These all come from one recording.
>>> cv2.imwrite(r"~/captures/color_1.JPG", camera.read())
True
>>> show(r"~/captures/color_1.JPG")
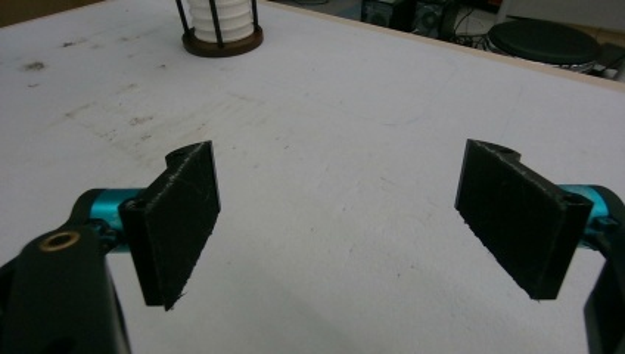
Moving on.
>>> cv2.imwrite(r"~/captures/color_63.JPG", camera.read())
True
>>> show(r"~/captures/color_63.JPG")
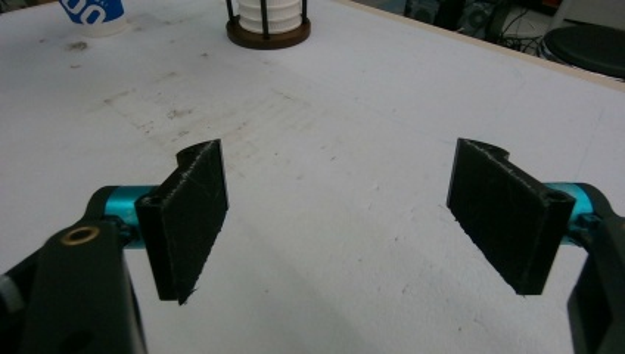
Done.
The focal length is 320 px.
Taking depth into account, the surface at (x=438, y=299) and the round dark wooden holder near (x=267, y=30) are 32.9 centimeters apart.
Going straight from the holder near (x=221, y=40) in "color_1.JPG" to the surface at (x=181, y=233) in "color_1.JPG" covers 36.8 centimeters.
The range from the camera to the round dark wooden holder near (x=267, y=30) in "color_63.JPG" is 36.8 centimeters.
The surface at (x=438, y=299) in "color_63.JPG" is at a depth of 17.2 centimeters.
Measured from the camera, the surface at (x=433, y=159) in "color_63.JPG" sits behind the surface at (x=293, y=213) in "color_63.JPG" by 3.7 centimeters.
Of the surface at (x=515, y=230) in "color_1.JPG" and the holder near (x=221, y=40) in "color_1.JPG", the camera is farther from the holder near (x=221, y=40) in "color_1.JPG".
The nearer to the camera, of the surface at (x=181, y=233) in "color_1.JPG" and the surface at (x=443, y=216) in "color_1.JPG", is the surface at (x=181, y=233) in "color_1.JPG".
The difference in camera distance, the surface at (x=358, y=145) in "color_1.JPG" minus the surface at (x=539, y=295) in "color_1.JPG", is 19.7 centimeters.
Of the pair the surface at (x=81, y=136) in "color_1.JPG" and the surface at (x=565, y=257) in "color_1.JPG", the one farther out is the surface at (x=81, y=136) in "color_1.JPG".
